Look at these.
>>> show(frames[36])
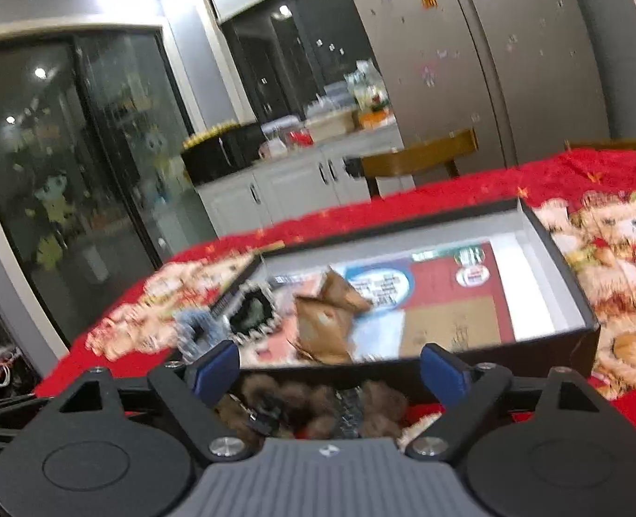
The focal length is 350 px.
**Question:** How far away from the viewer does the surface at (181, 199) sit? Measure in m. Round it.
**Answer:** 2.26

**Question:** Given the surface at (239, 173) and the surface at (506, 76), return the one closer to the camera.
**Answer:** surface at (506, 76)

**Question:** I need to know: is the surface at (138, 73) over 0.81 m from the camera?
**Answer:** yes

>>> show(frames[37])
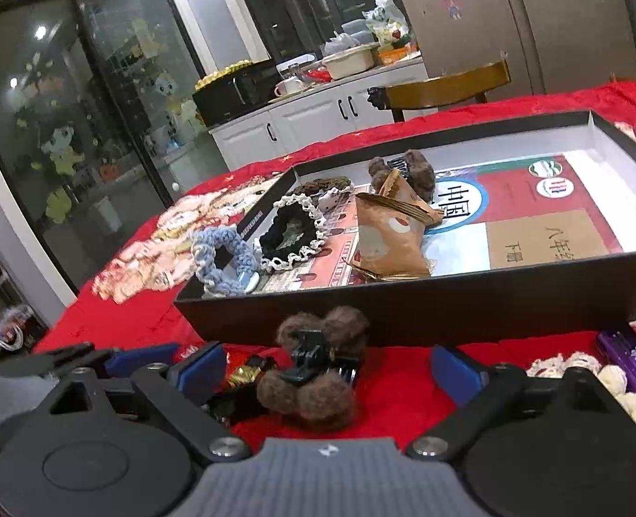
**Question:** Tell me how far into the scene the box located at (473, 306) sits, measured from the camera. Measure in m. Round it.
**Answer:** 0.14

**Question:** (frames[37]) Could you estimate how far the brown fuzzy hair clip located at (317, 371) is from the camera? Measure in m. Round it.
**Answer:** 0.13

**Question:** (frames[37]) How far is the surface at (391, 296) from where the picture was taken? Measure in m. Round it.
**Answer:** 0.15

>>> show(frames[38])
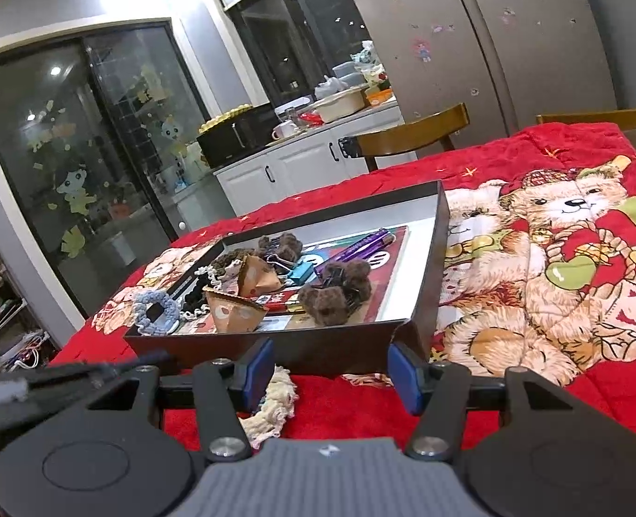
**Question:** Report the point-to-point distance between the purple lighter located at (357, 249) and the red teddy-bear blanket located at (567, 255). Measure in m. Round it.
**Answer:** 0.19

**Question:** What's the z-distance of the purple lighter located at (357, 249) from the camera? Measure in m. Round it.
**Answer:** 0.34

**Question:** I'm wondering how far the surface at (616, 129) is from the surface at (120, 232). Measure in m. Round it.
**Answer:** 2.13

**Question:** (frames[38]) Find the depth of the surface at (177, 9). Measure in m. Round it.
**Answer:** 2.06

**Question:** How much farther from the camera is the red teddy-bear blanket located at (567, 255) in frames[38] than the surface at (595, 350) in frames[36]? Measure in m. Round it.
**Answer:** 0.07

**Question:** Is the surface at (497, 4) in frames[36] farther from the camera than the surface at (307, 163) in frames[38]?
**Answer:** no

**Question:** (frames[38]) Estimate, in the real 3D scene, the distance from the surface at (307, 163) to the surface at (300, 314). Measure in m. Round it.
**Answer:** 1.79

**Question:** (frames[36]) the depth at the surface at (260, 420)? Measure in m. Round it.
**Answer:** 0.19

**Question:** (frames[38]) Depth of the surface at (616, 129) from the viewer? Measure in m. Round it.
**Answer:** 0.35

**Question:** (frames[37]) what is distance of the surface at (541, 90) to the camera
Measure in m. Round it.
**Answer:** 1.02

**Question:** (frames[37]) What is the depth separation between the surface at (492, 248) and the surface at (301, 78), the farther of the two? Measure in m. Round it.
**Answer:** 1.65

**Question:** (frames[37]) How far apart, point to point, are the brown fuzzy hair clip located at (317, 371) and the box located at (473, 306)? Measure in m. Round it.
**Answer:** 0.07

